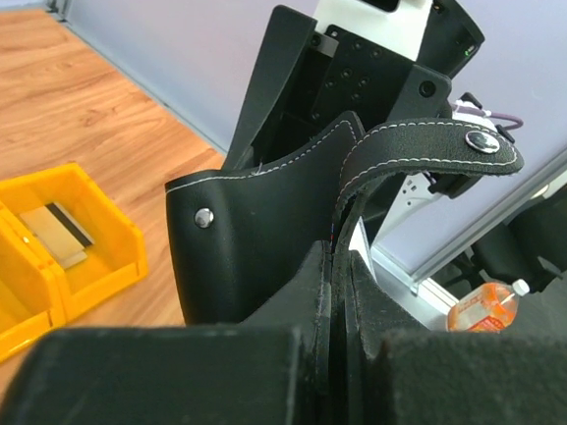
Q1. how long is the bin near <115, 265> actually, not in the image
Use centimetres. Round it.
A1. Approximately 18 cm.

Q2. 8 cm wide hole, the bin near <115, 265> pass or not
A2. no

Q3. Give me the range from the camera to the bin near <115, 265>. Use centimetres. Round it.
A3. 59 cm.

